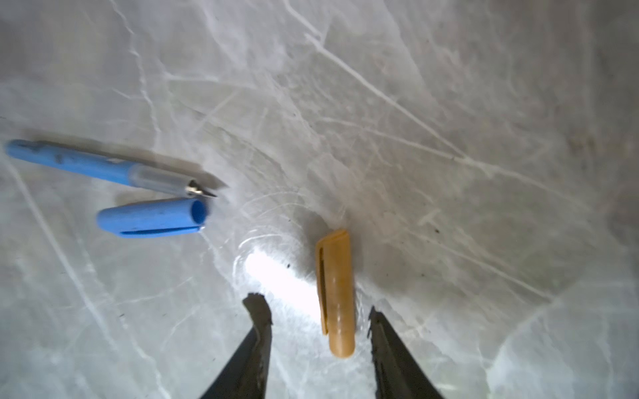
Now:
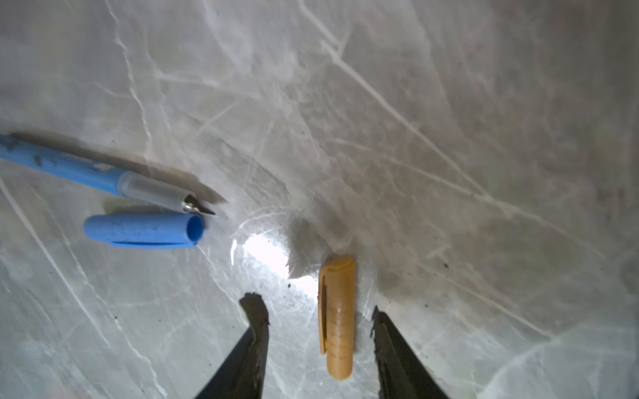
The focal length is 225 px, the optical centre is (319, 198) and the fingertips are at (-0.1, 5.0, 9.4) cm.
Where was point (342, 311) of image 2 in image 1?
[339, 280]
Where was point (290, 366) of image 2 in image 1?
[294, 354]
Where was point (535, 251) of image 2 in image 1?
[521, 209]
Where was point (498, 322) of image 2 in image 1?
[496, 286]
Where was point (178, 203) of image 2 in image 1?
[182, 188]
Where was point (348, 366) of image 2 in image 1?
[350, 342]
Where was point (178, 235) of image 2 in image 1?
[183, 218]
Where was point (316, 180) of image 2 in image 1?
[308, 158]
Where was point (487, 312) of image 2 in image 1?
[483, 276]
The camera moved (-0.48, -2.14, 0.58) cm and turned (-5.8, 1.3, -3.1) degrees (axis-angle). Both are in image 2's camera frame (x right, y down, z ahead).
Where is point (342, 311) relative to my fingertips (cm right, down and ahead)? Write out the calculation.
In image 1: (339, 280)
Lens distortion: small
With the camera's turn undone = (339, 280) rotated by (5.8, -1.3, 3.1) degrees = (330, 256)
Shift in y = 256 - 311 = -55 px
Pixels from centre = 256 - 198 = 58 px
Depth = (focal length · move down - pixels from centre · move ahead) / shift = (225 · (-2.14) - 58 · 0.58) / (-55) = (-481.5 - 33.64) / (-55) = -515.14 / (-55) = 9.4 cm
Right of the camera ≈ 1.0 cm
Down from the camera ≈ 4.4 cm
Offset = (right, down, depth) - fingertips = (1.0, 4.4, 9.4) - (-0.1, 5.0, 9.4) = (1.1, -0.6, 0.0) cm
Between the fingers? yes
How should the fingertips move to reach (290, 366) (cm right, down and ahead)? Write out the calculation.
In image 1: (294, 354)
Lens distortion: small
With the camera's turn undone = (294, 354) rotated by (5.8, -1.3, 3.1) degrees = (283, 321)
Shift in y = 321 - 366 = -45 px
Pixels from centre = 321 - 198 = 123 px
Depth = (focal length · move down - pixels from centre · move ahead) / shift = (225 · (-2.14) - 123 · 0.58) / (-45) = (-481.5 - 71.34) / (-45) = -552.84 / (-45) = 12.3 cm
Right of the camera ≈ -1.6 cm
Down from the camera ≈ 8.6 cm
Offset = (right, down, depth) - fingertips = (-1.6, 8.6, 12.3) - (-0.1, 5.0, 9.4) = (-1.5, 3.6, 2.9) cm
Between the fingers? no
